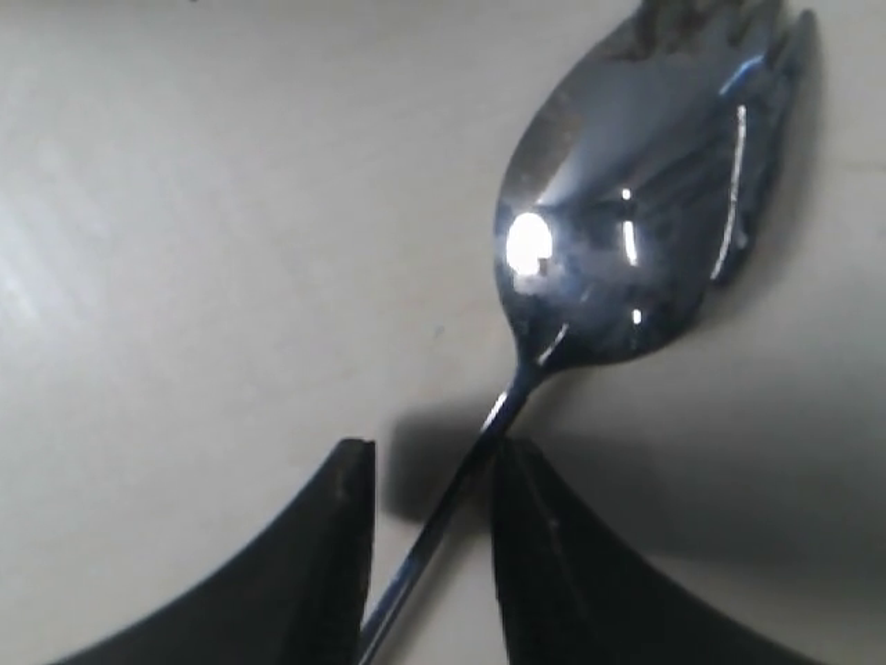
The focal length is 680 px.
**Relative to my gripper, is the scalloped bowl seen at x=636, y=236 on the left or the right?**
Right!

